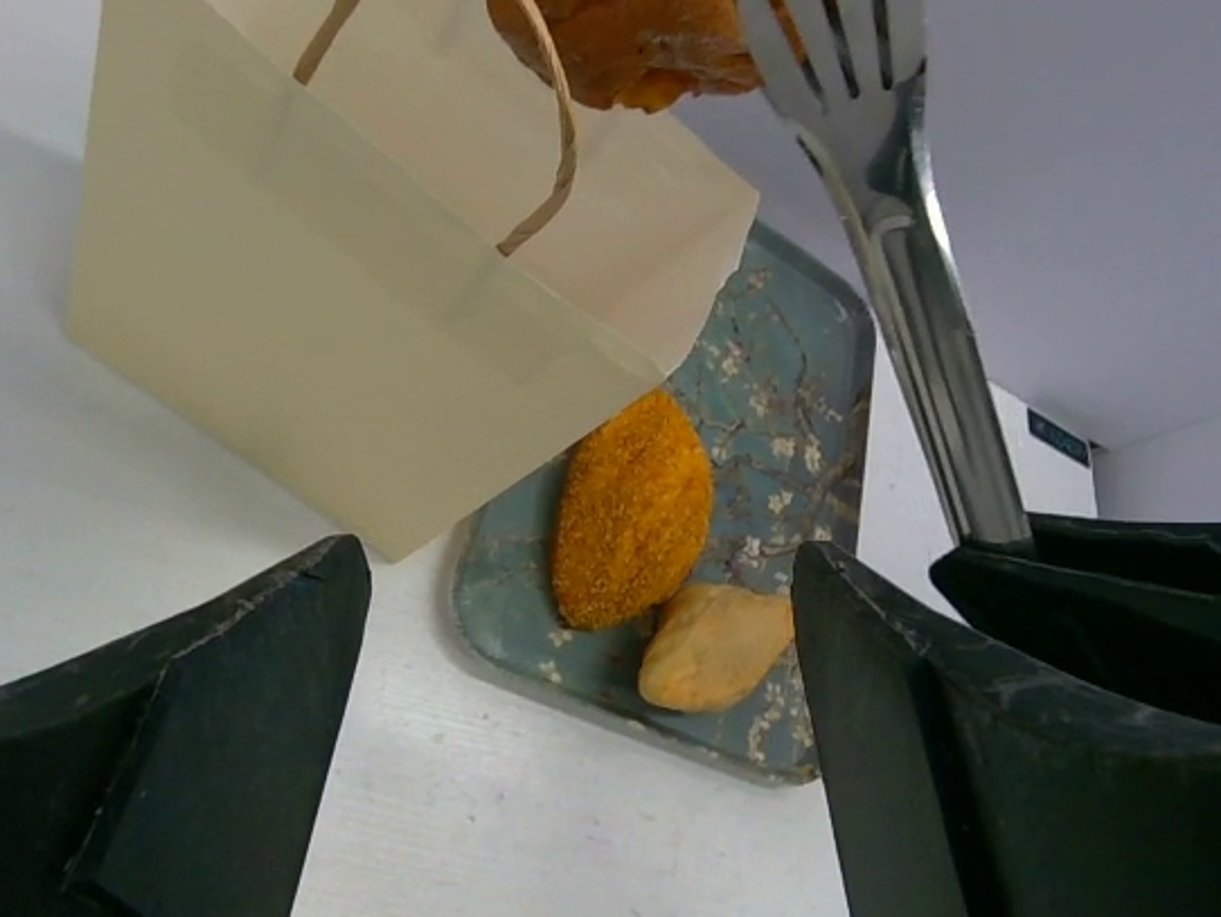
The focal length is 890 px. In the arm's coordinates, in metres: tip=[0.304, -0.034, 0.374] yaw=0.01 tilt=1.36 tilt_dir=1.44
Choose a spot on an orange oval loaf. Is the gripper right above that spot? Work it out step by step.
Orange oval loaf: at (636, 505)
Where the gripper would land: (181, 753)
Error right in the image ≈ 0.218 m
Error up in the image ≈ 0.155 m
Image right, in the arm's axes = (cos(yaw), sin(yaw)) = (cos(0.01), sin(0.01)) = (1.000, 0.010)
Image up, in the arm's axes = (-sin(yaw), cos(yaw)) = (-0.010, 1.000)
Move = error right × image right + error up × image up = 0.218 × (1.000, 0.010) + 0.155 × (-0.010, 1.000) = (0.216, 0.157) m
New position = tip + move = (0.304, -0.034) + (0.216, 0.157) = (0.520, 0.123) m
Distance to move = √(0.216² + 0.157²) = 0.267 m
Lined up (within 0.02 m)? 0.267 ≥ 0.02, so no
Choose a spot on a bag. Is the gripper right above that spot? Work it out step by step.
Bag: at (291, 269)
Where the gripper would land: (181, 753)
Error right in the image ≈ -0.025 m (as if seen from straight overhead; perspective puts the point's pixel right of the landing spot)
Error up in the image ≈ 0.155 m
Image right, in the arm's axes = (cos(yaw), sin(yaw)) = (cos(0.01), sin(0.01)) = (1.000, 0.010)
Image up, in the arm's axes = (-sin(yaw), cos(yaw)) = (-0.010, 1.000)
Move = error right × image right + error up × image up = -0.025 × (1.000, 0.010) + 0.155 × (-0.010, 1.000) = (-0.027, 0.155) m
New position = tip + move = (0.304, -0.034) + (-0.027, 0.155) = (0.277, 0.121) m
Distance to move = √((-0.027)² + 0.155²) = 0.157 m
Lined up (within 0.02 m)? 0.157 ≥ 0.02, so no
